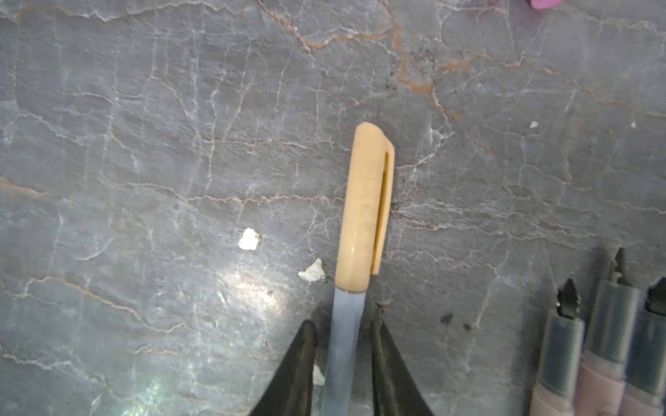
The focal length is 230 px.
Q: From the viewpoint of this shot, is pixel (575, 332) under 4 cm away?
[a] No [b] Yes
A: a
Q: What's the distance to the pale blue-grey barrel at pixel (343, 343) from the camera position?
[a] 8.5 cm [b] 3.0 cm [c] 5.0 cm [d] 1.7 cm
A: a
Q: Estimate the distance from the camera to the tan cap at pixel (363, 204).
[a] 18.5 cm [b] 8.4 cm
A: b
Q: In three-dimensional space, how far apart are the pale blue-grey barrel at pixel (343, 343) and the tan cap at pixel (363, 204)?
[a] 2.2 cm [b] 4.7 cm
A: b
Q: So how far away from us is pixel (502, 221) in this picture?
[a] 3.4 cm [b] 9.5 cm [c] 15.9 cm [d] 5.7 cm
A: b
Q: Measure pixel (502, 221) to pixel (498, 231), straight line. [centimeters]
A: 0.4 cm
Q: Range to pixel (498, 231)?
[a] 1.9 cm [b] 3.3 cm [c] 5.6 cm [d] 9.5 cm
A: d
